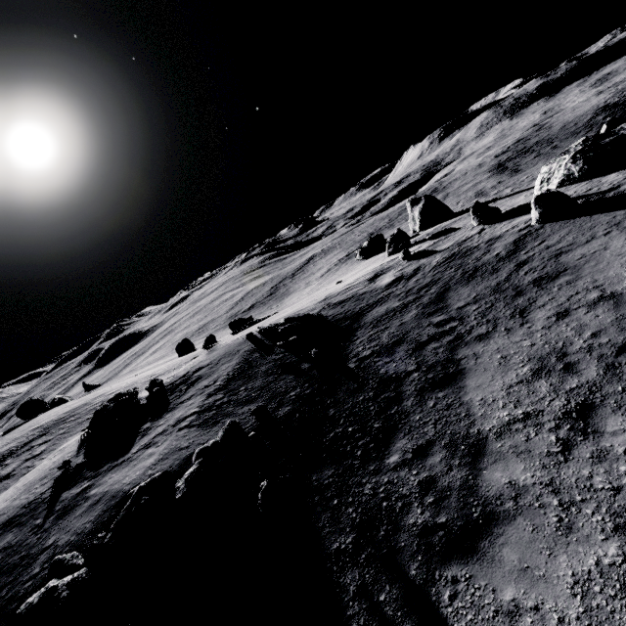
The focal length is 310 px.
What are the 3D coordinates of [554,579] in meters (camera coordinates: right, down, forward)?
(3.48, 3.85, 4.52)

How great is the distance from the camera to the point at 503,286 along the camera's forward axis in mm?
11680

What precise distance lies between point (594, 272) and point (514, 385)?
538 centimetres

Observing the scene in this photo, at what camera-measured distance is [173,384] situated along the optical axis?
17219 millimetres

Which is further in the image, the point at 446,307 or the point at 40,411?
the point at 40,411

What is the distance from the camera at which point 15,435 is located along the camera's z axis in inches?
1110

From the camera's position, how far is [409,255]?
67.6ft

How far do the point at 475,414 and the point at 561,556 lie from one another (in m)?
3.10

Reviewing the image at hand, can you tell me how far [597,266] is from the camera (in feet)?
32.7

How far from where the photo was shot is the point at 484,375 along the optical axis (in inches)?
332

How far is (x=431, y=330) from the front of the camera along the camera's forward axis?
1139 cm

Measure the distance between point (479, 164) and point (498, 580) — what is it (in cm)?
7963

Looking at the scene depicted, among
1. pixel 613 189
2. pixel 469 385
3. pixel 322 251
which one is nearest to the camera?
pixel 469 385

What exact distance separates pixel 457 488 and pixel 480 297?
766cm

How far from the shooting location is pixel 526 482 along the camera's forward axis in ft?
18.9

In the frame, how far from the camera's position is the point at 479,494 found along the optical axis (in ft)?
19.6

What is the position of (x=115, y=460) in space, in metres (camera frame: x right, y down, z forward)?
(-7.75, 5.79, 12.30)

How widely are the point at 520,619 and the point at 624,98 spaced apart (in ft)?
263

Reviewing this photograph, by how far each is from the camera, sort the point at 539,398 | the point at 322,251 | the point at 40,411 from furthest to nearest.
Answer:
1. the point at 322,251
2. the point at 40,411
3. the point at 539,398

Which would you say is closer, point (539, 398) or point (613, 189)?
point (539, 398)

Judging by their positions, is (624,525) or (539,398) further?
(539,398)

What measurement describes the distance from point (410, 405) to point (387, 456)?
5.51 feet

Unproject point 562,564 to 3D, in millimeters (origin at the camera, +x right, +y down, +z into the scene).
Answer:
(3671, 3700, 4598)
